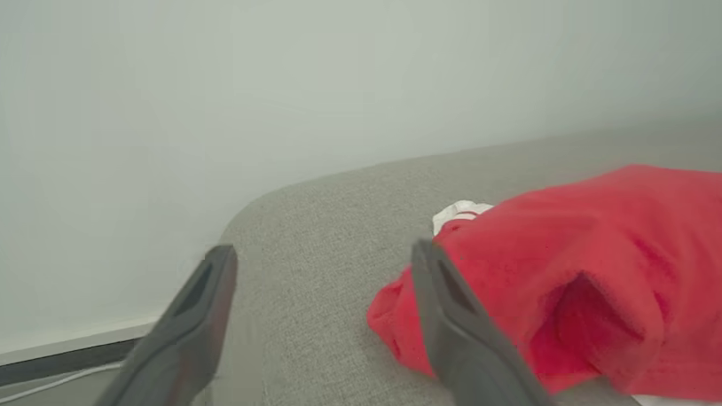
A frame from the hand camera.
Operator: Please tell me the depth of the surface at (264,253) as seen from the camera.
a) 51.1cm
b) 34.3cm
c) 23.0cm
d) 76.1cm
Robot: b)
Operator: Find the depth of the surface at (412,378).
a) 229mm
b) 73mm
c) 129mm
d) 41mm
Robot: a)
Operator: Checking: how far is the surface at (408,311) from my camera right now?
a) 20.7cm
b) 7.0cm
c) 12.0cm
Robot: a)
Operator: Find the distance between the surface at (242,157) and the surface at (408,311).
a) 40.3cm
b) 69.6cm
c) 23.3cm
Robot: a)
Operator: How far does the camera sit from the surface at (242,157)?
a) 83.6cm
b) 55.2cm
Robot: b)
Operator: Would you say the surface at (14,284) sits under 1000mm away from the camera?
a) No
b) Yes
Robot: b)
